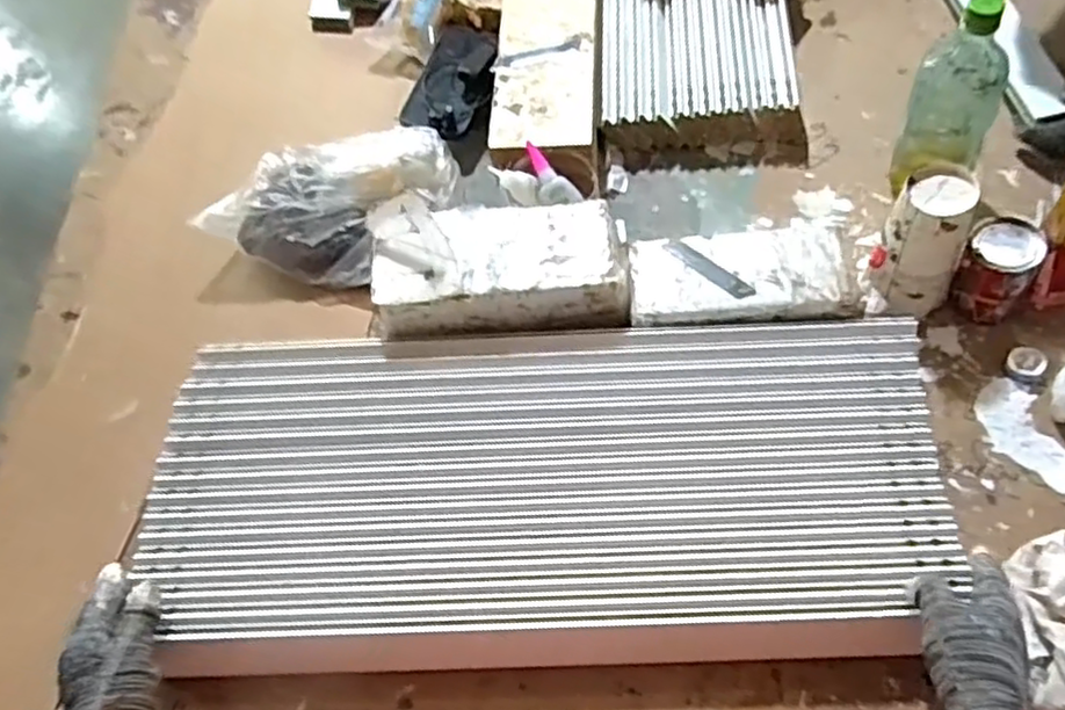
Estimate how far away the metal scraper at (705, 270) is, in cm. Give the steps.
Edges: (666, 243), (752, 296)
Physical size ≈ 9.3 cm
Size in pixels = √((752 − 666)² + (296 − 243)²) = 101 px
Focal length ≈ 760 px
Depth = focal length × physical size ÷ size in pixels = 760 × 9.3 ÷ 101 = 70.0 cm
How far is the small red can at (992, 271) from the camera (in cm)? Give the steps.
Edges: (1022, 219), (971, 321)
Physical size ≈ 10.5 cm
Size in pixels = √((1022 − 971)² + (321 − 219)²) = 114 px
Depth = focal length × physical size ÷ size in pixels = 760 × 10.5 ÷ 114 = 70.0 cm
